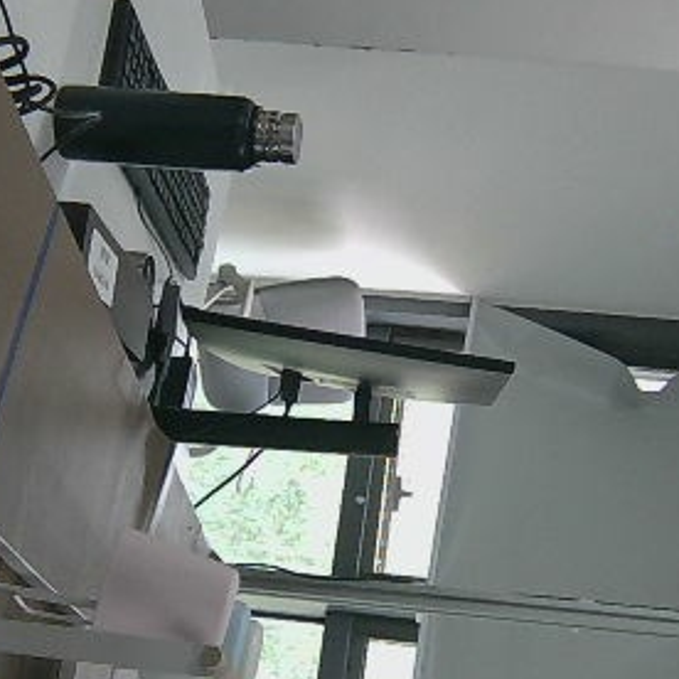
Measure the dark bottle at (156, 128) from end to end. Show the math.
Real size ≈ 22.7 cm
Edges: (56, 121), (299, 138)
Size in pixels = √((299 − 56)² + (138 − 121)²) = 244 px
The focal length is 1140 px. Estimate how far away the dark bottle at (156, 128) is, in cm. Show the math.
Depth = focal length × real size ÷ size in pixels = 1140 × 22.7 ÷ 244 = 106.1 cm
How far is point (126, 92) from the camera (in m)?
1.071
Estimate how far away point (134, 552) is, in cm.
74.8
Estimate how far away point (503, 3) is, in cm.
236.1
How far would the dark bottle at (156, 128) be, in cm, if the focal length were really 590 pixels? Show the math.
Depth = focal length × real size ÷ size in pixels = 590 × 22.7 ÷ 244 = 54.9 cm
